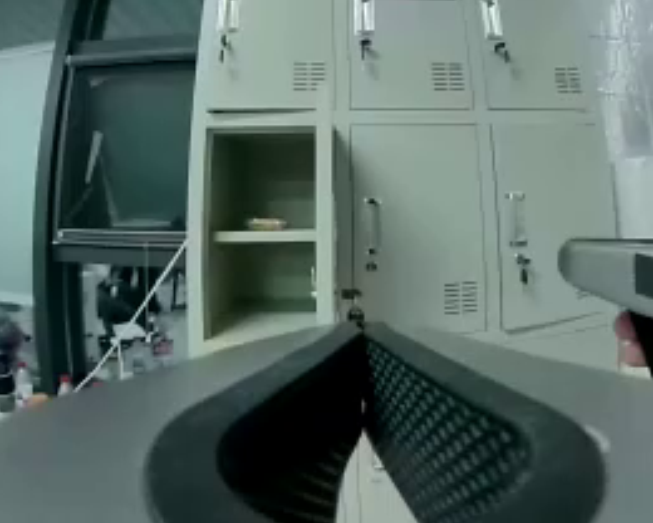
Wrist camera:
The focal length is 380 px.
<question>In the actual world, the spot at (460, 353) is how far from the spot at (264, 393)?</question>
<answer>About 5.0cm</answer>
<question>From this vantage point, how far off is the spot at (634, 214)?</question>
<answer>About 68.1cm</answer>
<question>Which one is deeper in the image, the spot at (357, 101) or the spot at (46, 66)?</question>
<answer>The spot at (46, 66)</answer>
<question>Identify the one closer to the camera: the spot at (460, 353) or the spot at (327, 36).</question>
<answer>The spot at (460, 353)</answer>
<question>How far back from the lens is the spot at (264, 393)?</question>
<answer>About 8.2cm</answer>
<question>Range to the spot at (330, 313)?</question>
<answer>About 48.1cm</answer>
